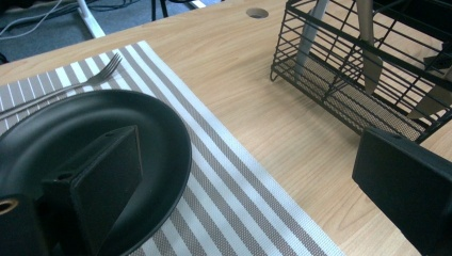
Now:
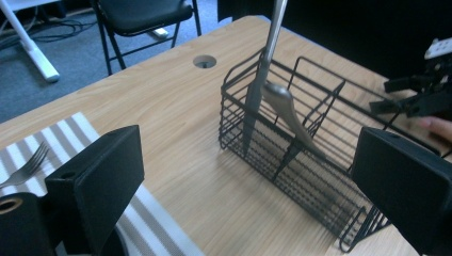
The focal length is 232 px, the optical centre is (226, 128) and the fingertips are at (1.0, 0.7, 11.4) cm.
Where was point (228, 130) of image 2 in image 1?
[282, 61]
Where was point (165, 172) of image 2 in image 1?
[219, 91]
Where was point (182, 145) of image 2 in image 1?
[235, 74]
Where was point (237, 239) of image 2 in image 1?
[282, 149]
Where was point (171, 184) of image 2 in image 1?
[223, 101]
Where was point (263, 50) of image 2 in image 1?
out of view
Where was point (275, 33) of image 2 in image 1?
out of view
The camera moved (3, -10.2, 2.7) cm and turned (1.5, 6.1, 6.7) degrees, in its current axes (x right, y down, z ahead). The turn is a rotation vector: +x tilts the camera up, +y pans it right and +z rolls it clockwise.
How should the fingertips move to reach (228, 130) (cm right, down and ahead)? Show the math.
Same point in image 1: (282, 61)
Lens distortion: small
Corrected for the turn = (282, 61) rotated by (-1.5, -6.1, -6.7) degrees = (249, 64)
Disparity in y = 64 − 130 = -66 px
Pixels from centre = 64 − 128 = -64 px
Depth = (focal length × move down − pixels from centre × move ahead) / disparity = (232 × (-10.2) − (-64) × 2.7) / (-66) = (-2366.4 − (-172.8)) / (-66) = -2193.6 / (-66) = 33.2 cm
Right of the camera = (x − centre x) × depth / focal length = (228 − 226) × 33.2 / 232 = 0.3 cm
Down from the camera = (y − centre y) × depth / focal length = (130 − 128) × 33.2 / 232 = 0.3 cm
Offset = (right, down, depth) − fingertips = (0.3, 0.3, 33.2) − (1.0, 0.7, 11.4) = (-0.7, -0.4, 21.8) cm
Between the fingers? no
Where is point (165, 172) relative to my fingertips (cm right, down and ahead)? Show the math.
Same point in image 1: (219, 91)
Lens distortion: small
Corrected for the turn = (219, 91) rotated by (-1.5, -6.1, -6.7) degrees = (190, 99)
Disparity in y = 99 − 172 = -73 px
Pixels from centre = 99 − 128 = -29 px
Depth = (focal length × move down − pixels from centre × move ahead) / disparity = (232 × (-10.2) − (-29) × 2.7) / (-73) = (-2366.4 − (-78.3)) / (-73) = -2288.1 / (-73) = 31.3 cm
Right of the camera = (x − centre x) × depth / focal length = (165 − 226) × 31.3 / 232 = -8.2 cm
Down from the camera = (y − centre y) × depth / focal length = (172 − 128) × 31.3 / 232 = 5.9 cm
Offset = (right, down, depth) − fingertips = (-8.2, 5.9, 31.3) − (1.0, 0.7, 11.4) = (-9.2, 5.2, 19.9) cm
Between the fingers? no
